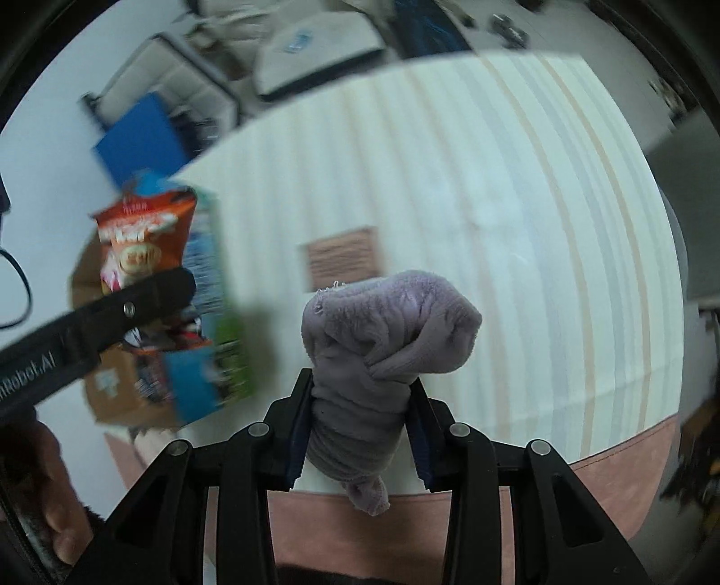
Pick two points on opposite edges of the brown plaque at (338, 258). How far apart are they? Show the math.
Physical span ≈ 7.9 cm
Edge pixels: (305, 266), (379, 249)
Apparent span = √((379 - 305)² + (266 - 249)²) = 76 px
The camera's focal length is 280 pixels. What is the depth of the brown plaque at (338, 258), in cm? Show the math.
Distance = focal length × physical span / apparent span = 280 × 7.9 / 76 = 29.1 cm
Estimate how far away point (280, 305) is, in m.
0.296
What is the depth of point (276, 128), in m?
0.293
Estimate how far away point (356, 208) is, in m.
0.270
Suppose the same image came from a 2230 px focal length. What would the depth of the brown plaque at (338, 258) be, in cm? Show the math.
Distance = focal length × physical span / apparent span = 2230 × 7.9 / 76 = 231.8 cm
